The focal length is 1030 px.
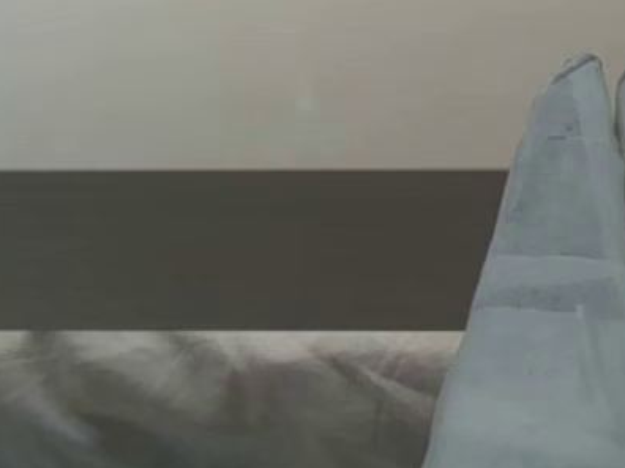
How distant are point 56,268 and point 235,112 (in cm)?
8.8

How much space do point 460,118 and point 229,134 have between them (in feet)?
0.247

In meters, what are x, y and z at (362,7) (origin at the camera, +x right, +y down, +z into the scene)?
(0.019, -0.084, 0.378)

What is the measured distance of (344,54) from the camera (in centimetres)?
36.4

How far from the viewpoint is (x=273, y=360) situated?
673 mm

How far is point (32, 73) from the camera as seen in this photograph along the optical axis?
1.251ft

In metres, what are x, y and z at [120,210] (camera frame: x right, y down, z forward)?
(-0.061, -0.008, 0.356)

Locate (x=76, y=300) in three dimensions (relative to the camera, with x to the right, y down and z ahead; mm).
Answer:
(-83, 23, 402)

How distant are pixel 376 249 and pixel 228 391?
1.185 ft

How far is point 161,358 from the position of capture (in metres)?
0.696

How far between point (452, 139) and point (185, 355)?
39.8cm

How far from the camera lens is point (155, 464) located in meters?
0.730

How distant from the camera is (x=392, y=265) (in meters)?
0.355

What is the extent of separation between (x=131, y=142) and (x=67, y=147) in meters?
0.021

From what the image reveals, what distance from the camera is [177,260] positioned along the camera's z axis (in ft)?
1.222

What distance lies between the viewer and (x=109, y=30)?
392 mm

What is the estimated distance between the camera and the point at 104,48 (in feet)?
1.263
